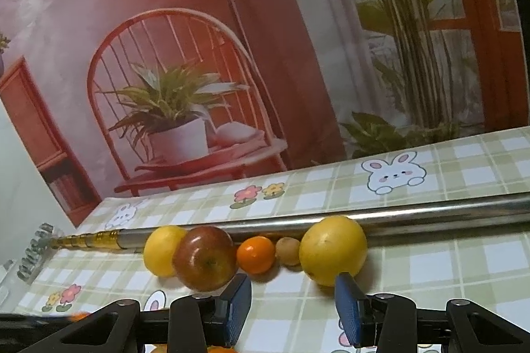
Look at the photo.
**Question:** What does the tangerine at <255, 255> measure across?
**Answer:** 3.7 centimetres

**Question:** Which is nearer to the camera, would you say: the lemon at <334, 247> or the tangerine at <255, 255>?
**Answer:** the lemon

